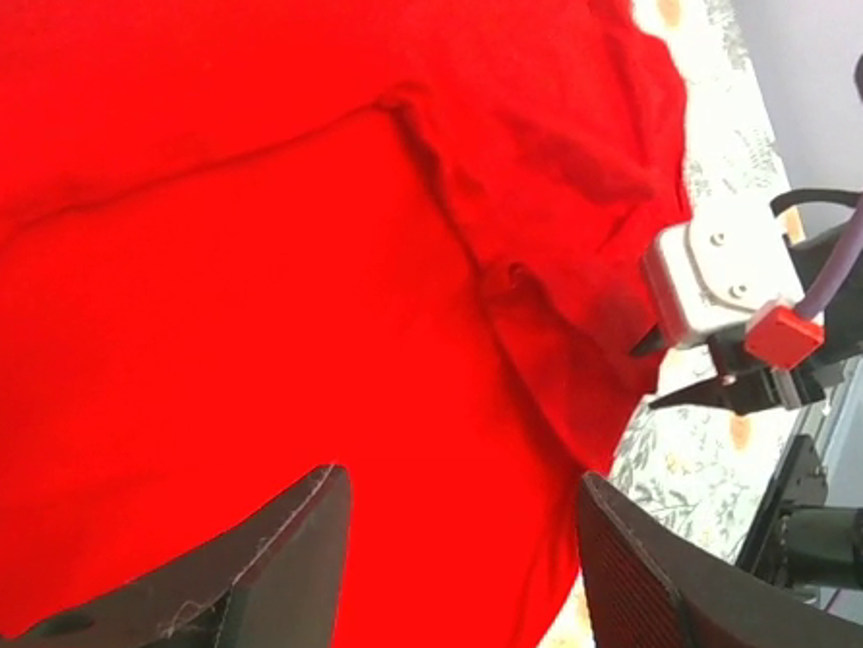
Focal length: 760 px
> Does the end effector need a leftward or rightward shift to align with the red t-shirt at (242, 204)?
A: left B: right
A
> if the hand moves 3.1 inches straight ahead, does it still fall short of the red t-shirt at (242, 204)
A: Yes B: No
A
